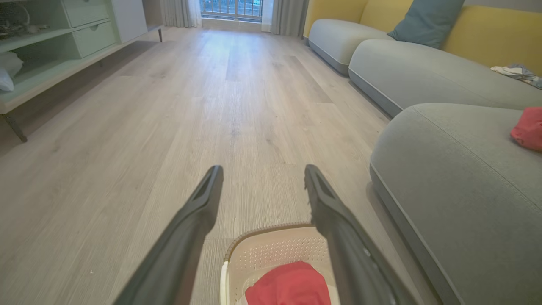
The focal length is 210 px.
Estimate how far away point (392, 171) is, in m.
0.579
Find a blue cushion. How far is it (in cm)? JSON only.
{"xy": [424, 28], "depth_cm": 147.0}
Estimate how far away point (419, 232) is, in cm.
48.1
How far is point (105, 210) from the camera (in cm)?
58.6
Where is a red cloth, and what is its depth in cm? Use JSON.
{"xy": [292, 285], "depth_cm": 41.6}
